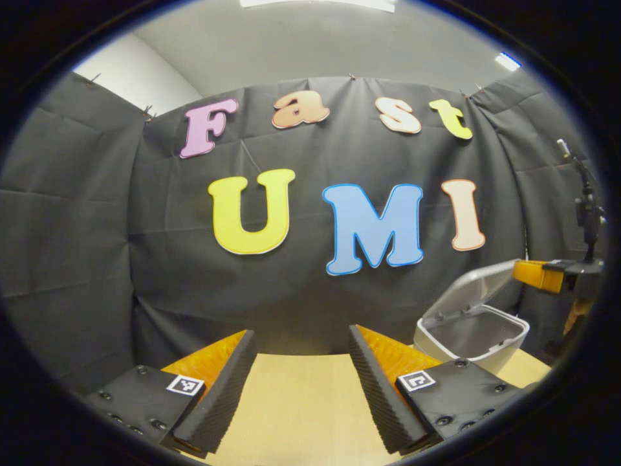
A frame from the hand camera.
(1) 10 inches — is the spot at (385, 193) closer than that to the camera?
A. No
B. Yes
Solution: A.
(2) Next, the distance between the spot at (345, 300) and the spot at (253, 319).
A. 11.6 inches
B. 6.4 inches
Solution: A.
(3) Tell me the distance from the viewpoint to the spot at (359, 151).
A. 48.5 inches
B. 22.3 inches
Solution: B.
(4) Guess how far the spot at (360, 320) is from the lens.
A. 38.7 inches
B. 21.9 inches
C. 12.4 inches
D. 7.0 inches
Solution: B.
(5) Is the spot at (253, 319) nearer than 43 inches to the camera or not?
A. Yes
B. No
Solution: A.
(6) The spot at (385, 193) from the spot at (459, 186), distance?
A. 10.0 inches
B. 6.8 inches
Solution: A.
